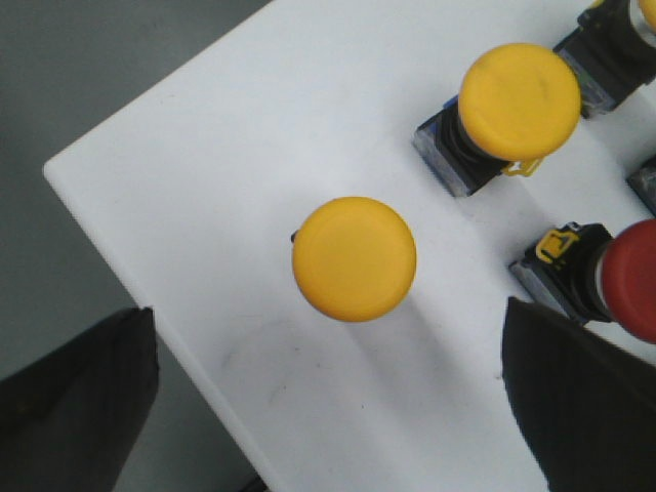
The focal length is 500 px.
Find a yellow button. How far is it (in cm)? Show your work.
Location: (353, 258)
Edge pixels: (354, 197), (354, 322)
Size in pixels = 322 - 197 = 125 px
Physical size ~ 3.8 cm
Distance = focal length * physical size / size in pixels = 500 * 3.8 / 125 = 15.2 cm
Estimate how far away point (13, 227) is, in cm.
91.1
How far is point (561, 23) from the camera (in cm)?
24.0
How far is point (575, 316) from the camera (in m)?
0.20
